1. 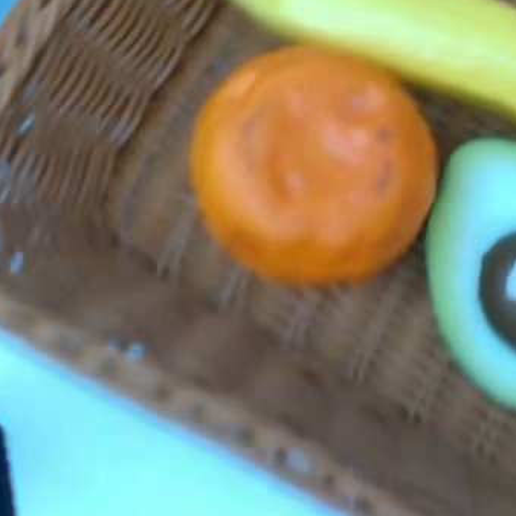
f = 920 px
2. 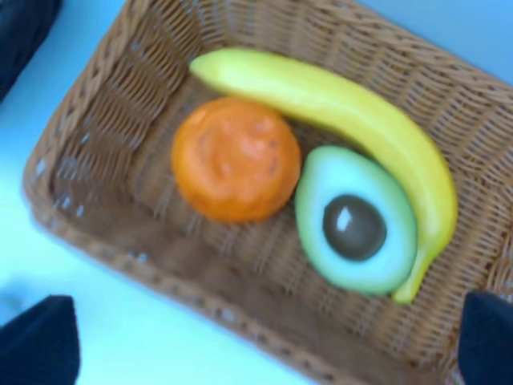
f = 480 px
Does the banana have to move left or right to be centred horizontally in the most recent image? Left
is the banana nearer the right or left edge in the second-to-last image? Right
